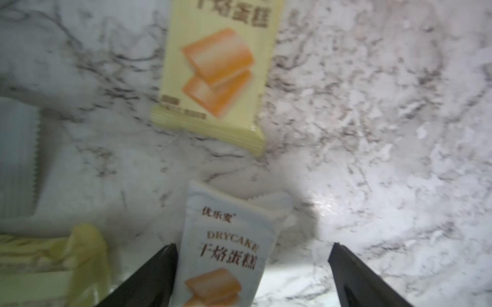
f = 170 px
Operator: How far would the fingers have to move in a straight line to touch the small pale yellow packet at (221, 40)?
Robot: Looks like 9.9 centimetres.
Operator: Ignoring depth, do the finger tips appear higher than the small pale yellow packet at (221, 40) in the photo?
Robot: No.
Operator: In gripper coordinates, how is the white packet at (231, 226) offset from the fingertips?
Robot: 1.1 centimetres to the left, 1.7 centimetres up and 0.2 centimetres forward to reach the white packet at (231, 226).
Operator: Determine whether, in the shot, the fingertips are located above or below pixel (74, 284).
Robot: The fingertips appear above pixel (74, 284) in the shot.
